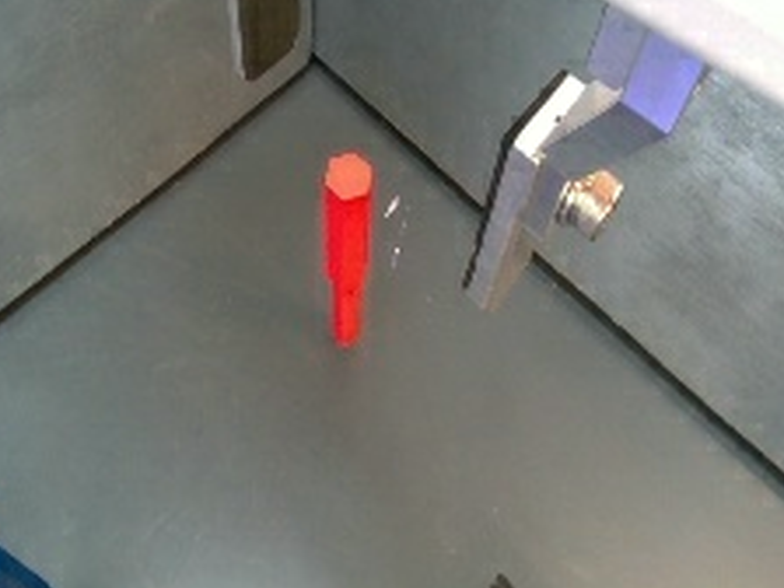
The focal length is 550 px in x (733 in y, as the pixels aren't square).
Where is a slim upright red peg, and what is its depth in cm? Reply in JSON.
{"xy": [348, 243], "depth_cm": 26.0}
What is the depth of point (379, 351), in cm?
32.3
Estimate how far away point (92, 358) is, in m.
0.320
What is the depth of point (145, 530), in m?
0.275
